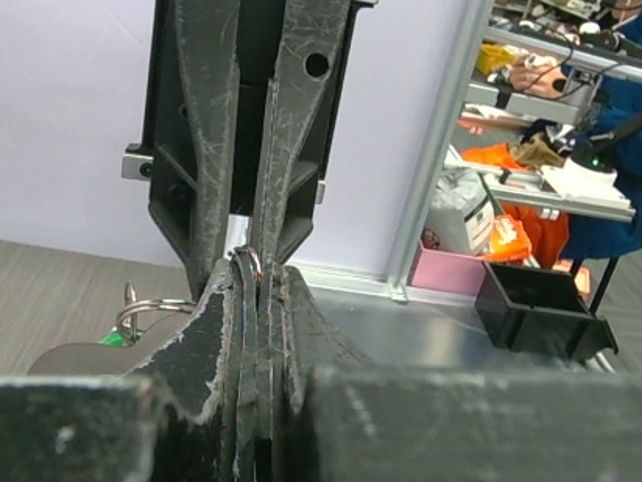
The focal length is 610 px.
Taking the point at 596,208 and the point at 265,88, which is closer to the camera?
the point at 265,88

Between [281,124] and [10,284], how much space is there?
0.72 meters

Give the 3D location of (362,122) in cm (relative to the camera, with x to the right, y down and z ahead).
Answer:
(5.7, -16.6, 85.4)

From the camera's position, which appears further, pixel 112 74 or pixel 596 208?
pixel 596 208

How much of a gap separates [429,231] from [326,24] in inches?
30.79

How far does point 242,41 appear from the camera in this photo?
193 millimetres

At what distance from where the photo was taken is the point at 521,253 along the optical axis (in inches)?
38.50

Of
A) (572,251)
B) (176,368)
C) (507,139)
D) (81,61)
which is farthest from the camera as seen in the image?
(507,139)

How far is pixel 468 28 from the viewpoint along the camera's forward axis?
2.577ft

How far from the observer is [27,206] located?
85.9 cm

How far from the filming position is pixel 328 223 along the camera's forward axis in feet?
3.06

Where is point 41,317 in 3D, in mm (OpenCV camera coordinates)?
(-345, 94, 736)

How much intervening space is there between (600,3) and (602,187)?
641 millimetres

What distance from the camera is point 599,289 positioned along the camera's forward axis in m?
1.97

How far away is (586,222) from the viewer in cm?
156.6

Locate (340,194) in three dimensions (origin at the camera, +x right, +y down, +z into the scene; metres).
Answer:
(0.027, -0.070, 0.909)

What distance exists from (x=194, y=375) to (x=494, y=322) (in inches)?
33.90

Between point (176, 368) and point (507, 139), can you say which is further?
point (507, 139)

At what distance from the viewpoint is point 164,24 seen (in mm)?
203

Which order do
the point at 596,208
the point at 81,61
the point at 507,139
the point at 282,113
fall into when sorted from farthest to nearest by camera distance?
the point at 507,139 → the point at 596,208 → the point at 81,61 → the point at 282,113

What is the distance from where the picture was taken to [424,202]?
907 mm

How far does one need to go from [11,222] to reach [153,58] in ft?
2.51

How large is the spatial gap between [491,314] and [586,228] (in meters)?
0.80
